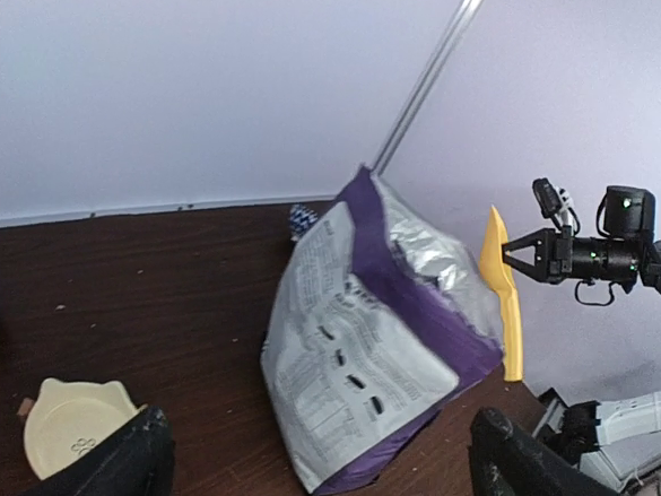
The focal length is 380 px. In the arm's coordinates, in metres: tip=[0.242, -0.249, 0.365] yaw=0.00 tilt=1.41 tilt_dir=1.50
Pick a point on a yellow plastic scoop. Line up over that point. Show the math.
Yellow plastic scoop: pixel (495, 272)
Spot straight below the gripper: below the picture
Gap right in the picture ~ 0.287 m
Gap up in the picture ~ 0.304 m
Picture right, in the arm's axes = (cos(yaw), sin(yaw)) = (cos(0.00), sin(0.00)) = (1.000, 0.000)
Picture up, in the arm's axes = (-sin(yaw), cos(yaw)) = (0.000, 1.000)
Move = gap right * picture right + gap up * picture up = 0.287 * (1.000, 0.000) + 0.304 * (0.000, 1.000) = (0.287, 0.304) m
New position = tip + move = (0.242, -0.249) + (0.287, 0.304) = (0.529, 0.055) m
Distance to move = sqrt(0.287**2 + 0.304**2) = 0.418 m
Lined up already (within 0.02 m)? 0.418 >= 0.02, so no
